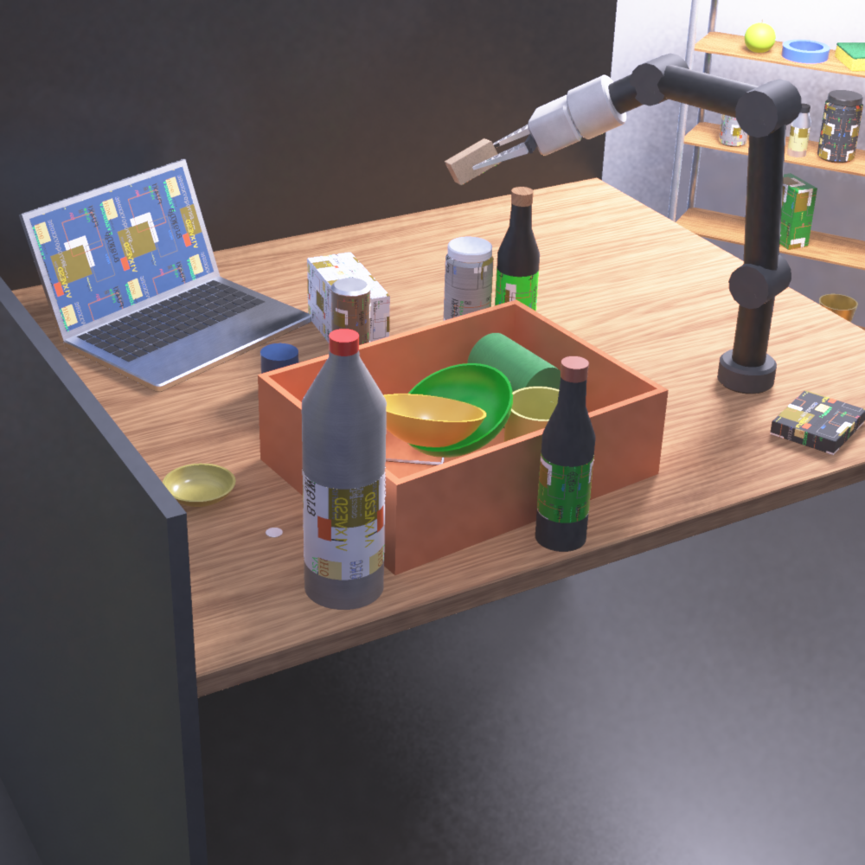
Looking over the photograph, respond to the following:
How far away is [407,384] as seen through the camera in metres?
2.06

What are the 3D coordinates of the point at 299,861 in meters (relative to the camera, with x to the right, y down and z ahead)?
(-0.217, 0.700, 2.572)

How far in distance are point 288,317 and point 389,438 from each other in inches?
14.24

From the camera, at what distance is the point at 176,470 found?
191.2 cm

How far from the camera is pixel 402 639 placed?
121.52 inches

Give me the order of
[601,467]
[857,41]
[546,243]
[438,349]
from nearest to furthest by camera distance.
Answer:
[601,467]
[438,349]
[546,243]
[857,41]

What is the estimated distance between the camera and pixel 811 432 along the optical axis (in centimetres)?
203.7

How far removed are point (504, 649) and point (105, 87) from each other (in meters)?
1.35

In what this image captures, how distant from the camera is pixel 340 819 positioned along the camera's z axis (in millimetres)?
2657

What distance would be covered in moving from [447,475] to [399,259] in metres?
0.84

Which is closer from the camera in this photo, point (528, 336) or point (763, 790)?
point (528, 336)

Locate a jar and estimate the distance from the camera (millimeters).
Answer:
(467, 277), 2200 millimeters

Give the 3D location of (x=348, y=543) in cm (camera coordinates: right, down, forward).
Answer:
(-8.9, 11.8, 166.9)

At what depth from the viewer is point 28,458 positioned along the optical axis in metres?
1.95

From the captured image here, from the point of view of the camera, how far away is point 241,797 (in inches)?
106.17

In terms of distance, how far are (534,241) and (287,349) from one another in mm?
378

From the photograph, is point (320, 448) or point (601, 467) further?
point (601, 467)

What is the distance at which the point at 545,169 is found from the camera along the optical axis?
2791 millimetres

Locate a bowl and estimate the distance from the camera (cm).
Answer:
(430, 428), 179.1 cm
